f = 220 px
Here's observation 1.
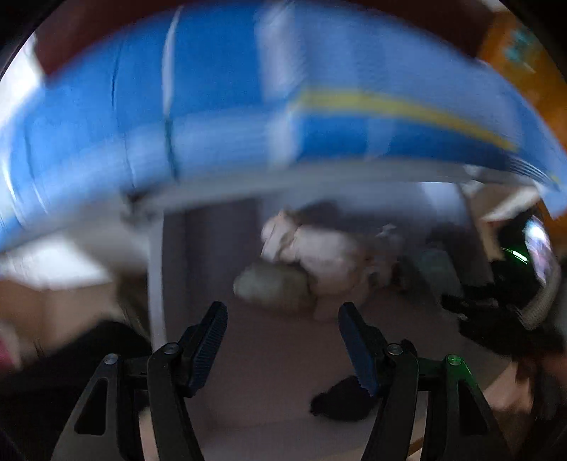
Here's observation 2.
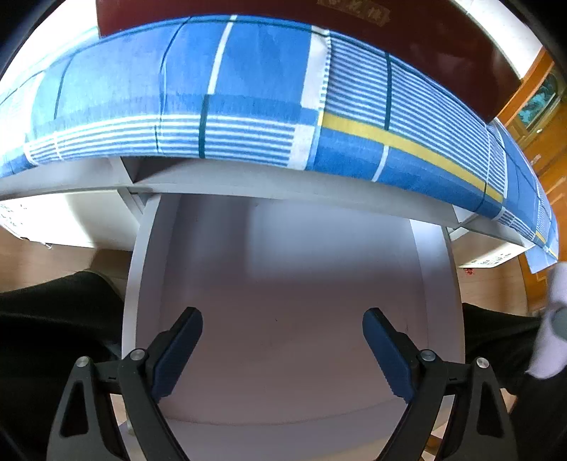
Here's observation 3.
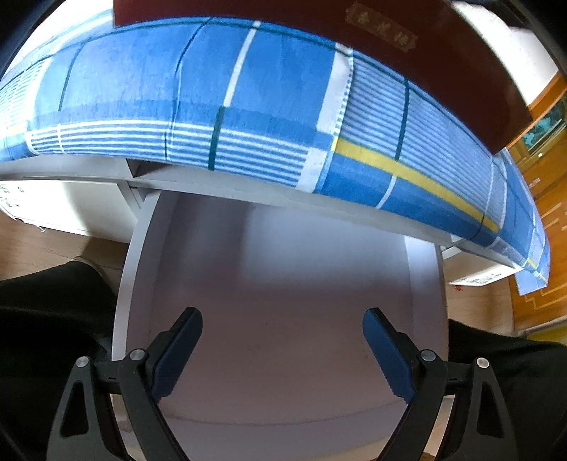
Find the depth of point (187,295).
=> Close to 255 mm.
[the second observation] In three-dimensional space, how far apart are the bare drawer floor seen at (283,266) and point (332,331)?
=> They're about 113 mm apart.
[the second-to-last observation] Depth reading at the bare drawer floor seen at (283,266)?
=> It's about 298 mm away.
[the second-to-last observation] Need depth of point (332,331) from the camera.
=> Its depth is about 279 mm.
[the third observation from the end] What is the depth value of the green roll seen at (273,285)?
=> Estimated at 248 mm.
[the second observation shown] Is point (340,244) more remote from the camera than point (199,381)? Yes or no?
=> Yes.
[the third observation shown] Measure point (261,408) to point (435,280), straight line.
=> They're about 340 mm apart.
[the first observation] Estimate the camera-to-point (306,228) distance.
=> Approximately 256 mm.
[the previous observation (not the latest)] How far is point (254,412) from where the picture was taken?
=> Approximately 220 mm.
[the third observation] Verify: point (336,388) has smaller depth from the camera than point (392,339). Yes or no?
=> No.
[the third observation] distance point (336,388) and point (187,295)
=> Roughly 240 mm in a straight line.
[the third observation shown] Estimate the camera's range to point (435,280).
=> Its depth is about 314 mm.
